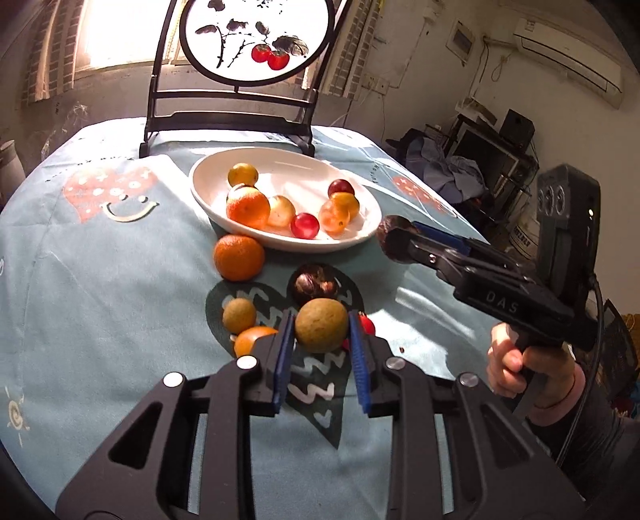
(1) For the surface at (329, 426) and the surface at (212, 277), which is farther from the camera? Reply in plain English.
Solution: Of the surface at (329, 426) and the surface at (212, 277), the one sitting further away is the surface at (212, 277).
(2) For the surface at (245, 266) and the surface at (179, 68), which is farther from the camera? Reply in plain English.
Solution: Of the surface at (245, 266) and the surface at (179, 68), the one sitting further away is the surface at (179, 68).
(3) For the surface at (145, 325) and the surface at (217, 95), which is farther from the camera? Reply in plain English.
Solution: Of the surface at (145, 325) and the surface at (217, 95), the one sitting further away is the surface at (217, 95).
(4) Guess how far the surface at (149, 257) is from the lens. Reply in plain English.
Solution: The surface at (149, 257) has a depth from the camera of 0.19 m.
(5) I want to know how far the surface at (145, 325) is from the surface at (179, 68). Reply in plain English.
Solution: The 3D distance between the surface at (145, 325) and the surface at (179, 68) comes to 1.07 m.
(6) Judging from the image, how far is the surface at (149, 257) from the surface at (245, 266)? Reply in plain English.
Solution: The surface at (149, 257) and the surface at (245, 266) sit about 0.10 m from each other.
